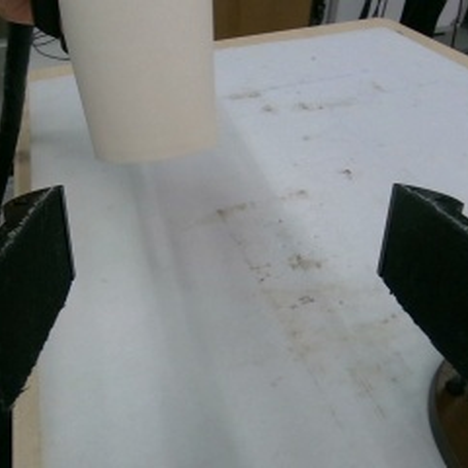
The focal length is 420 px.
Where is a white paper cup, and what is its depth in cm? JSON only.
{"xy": [139, 41], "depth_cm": 14.8}
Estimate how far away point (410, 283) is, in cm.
9.8
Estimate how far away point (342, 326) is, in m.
0.25
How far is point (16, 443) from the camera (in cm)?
20.7
